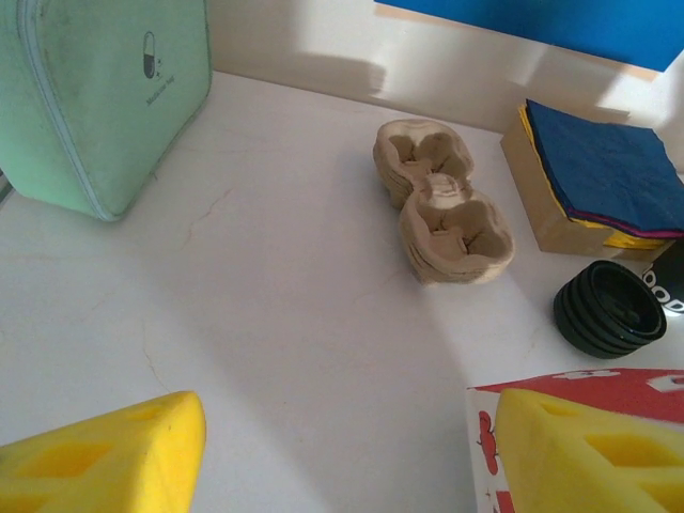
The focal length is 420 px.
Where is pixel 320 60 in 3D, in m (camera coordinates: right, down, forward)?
(-0.033, -0.285, 0.610)

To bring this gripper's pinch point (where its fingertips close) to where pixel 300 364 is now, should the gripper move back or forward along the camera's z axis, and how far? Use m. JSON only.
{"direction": "forward", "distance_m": 0.282}

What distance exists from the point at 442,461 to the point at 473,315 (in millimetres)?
152

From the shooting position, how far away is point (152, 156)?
1.459ft

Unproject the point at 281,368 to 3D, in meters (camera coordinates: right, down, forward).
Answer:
(-0.054, 0.099, 0.371)

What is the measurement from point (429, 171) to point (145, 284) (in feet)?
1.115

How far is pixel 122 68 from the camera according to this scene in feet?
1.145

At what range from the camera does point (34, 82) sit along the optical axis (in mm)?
283

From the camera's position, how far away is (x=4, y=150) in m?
0.352

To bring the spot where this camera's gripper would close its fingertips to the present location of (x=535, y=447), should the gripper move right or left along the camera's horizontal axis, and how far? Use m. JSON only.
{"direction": "right", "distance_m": 0.034}

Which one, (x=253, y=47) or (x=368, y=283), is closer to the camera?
(x=368, y=283)

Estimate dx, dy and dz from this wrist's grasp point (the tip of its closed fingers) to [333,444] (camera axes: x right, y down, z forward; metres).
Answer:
(-0.009, 0.119, 0.249)

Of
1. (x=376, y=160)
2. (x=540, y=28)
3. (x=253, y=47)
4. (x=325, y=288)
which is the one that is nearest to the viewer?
(x=325, y=288)

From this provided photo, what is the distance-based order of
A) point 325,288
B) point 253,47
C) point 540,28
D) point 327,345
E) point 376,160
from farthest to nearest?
1. point 253,47
2. point 540,28
3. point 376,160
4. point 325,288
5. point 327,345

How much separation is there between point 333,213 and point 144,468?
0.428 m

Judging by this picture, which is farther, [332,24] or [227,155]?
[332,24]

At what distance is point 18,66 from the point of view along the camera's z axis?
0.275 m

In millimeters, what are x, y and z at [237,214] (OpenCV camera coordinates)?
(-115, -46, 460)

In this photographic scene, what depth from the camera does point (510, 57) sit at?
58.2cm

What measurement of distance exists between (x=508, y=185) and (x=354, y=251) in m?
0.262

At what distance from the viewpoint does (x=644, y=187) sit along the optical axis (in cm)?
51.8

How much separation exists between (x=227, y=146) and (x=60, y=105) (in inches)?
9.04

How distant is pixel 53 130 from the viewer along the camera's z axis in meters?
0.315

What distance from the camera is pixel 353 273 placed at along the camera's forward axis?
44.4cm

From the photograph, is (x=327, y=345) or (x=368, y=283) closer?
(x=327, y=345)

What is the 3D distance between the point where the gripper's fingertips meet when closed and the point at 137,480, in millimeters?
44

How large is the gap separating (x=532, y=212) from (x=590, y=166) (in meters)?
0.088
